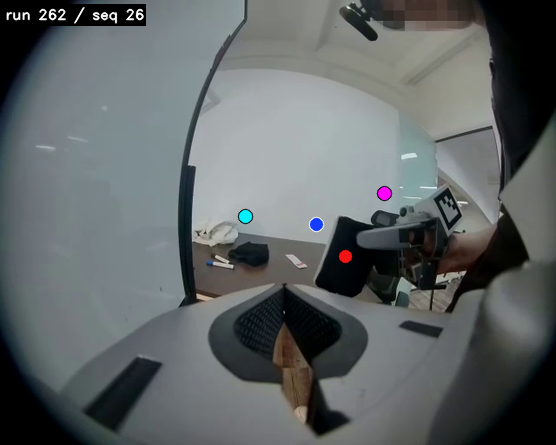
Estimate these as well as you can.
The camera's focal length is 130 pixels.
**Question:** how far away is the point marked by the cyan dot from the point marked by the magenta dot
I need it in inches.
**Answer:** 57.9 in

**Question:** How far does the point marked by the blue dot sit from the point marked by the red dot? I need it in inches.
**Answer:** 42.5 in

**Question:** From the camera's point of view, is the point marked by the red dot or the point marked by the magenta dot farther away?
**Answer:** the point marked by the magenta dot

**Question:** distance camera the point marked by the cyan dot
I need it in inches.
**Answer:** 46.6 in

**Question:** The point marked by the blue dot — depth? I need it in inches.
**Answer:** 48.1 in

